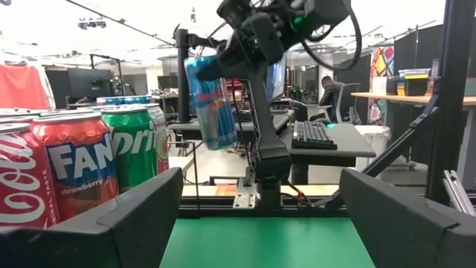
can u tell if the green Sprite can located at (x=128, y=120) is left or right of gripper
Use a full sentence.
Aligning the TCP with the green Sprite can located at (x=128, y=120) requires a shift to the left.

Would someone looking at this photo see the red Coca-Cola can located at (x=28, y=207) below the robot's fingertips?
Yes.

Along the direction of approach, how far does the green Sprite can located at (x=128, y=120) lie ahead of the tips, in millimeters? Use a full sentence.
Along where the gripper points, the separation between its tips and the green Sprite can located at (x=128, y=120) is 167 mm.

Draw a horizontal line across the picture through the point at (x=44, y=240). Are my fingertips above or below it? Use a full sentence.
In the picture, the fingertips are above the point at (x=44, y=240).

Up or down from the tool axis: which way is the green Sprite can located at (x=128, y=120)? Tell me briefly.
It's down.

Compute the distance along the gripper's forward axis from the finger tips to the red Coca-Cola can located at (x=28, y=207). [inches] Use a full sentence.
The fingertips would come level with the red Coca-Cola can located at (x=28, y=207) after a forward move of 1.3 in.

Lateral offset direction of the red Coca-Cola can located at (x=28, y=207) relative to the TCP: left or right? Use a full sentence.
Relative to the gripper, the red Coca-Cola can located at (x=28, y=207) is on the left.

